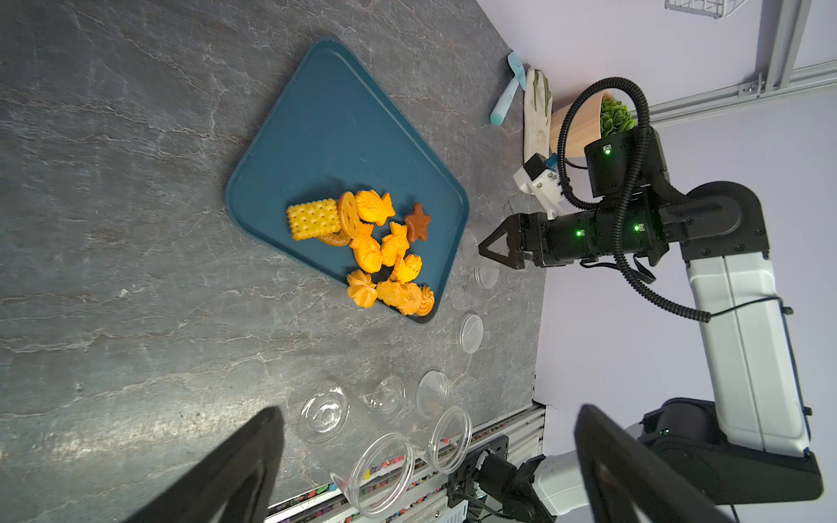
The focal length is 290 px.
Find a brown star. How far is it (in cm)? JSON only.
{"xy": [416, 220], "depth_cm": 39.6}
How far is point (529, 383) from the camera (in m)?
0.722
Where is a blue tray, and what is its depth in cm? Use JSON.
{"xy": [335, 140], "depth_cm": 32.6}
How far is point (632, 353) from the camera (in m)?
0.682
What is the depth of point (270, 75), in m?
0.278
